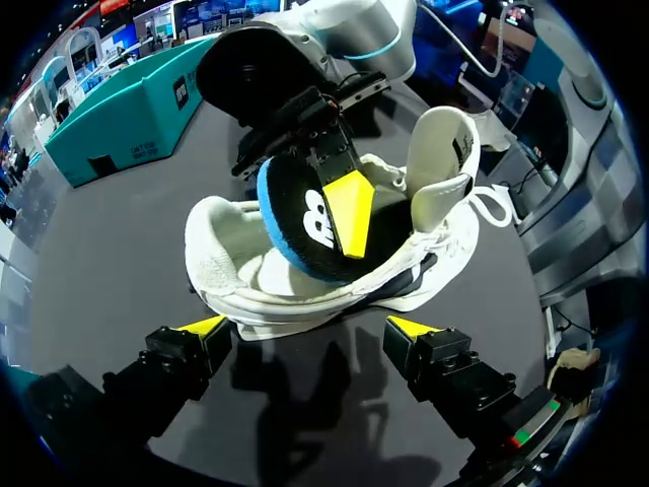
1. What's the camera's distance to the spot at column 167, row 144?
Approx. 25 cm.
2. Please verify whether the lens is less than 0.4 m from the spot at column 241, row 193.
Yes.
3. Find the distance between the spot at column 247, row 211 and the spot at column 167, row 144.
Approx. 26 cm.
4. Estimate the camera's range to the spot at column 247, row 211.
Approx. 12 cm.
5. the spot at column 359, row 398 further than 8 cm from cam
Yes.
